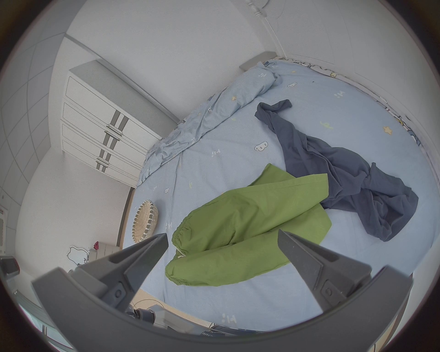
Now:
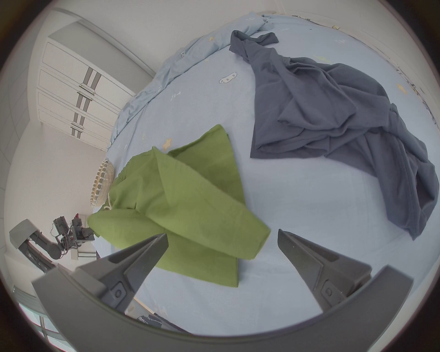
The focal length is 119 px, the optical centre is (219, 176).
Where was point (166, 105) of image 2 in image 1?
[209, 161]
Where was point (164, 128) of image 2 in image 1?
[214, 183]
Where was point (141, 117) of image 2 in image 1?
[179, 165]
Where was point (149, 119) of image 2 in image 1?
[191, 170]
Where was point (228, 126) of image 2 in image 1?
hidden
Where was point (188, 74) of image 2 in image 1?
[221, 132]
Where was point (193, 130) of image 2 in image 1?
hidden
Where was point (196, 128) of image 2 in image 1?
hidden
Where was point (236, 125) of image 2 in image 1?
hidden
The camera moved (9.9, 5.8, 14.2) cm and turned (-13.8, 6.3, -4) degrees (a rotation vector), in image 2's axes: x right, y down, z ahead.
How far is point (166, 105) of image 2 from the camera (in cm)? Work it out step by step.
Same point in image 1: (209, 161)
Lens distortion: too large to triangulate
Estimated depth: about 39.2 cm
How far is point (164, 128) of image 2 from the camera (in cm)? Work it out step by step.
Same point in image 1: (214, 183)
Lens distortion: too large to triangulate
Estimated depth: about 33.3 cm
